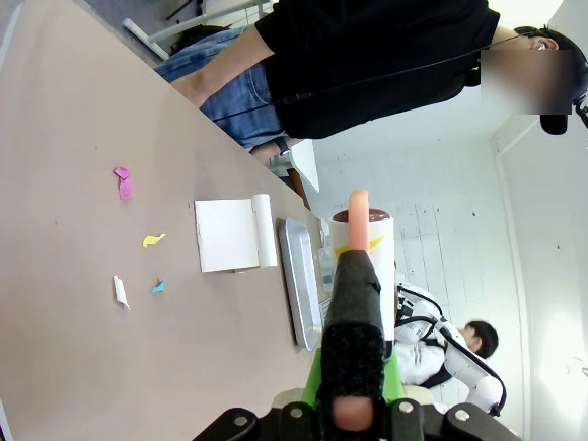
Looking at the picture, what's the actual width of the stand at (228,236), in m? 0.112m or so.
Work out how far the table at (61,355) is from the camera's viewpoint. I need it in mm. Maybe 226mm.
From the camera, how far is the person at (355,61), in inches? Its depth is about 26.5in.
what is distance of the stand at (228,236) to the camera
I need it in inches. Its depth is about 20.3in.
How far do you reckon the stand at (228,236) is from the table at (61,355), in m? Just about 0.313m.
